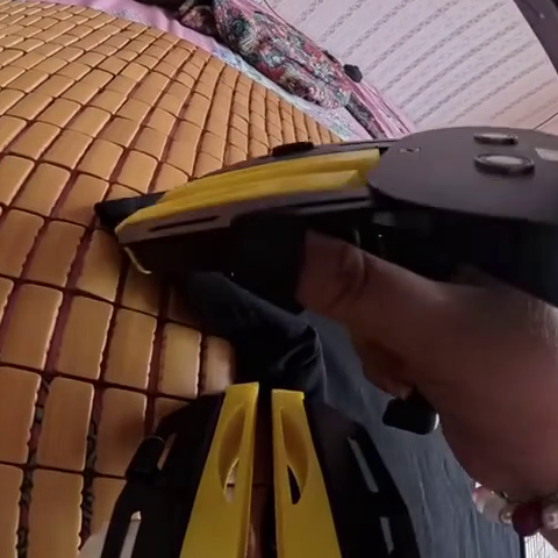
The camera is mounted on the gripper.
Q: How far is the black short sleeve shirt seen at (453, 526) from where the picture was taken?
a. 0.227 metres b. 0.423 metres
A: a. 0.227 metres
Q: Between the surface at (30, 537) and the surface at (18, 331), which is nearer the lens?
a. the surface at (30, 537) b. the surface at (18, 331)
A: a. the surface at (30, 537)
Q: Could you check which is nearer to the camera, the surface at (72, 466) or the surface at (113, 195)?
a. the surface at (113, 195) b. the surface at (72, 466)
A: b. the surface at (72, 466)
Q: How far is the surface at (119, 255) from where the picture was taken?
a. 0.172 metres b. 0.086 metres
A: a. 0.172 metres
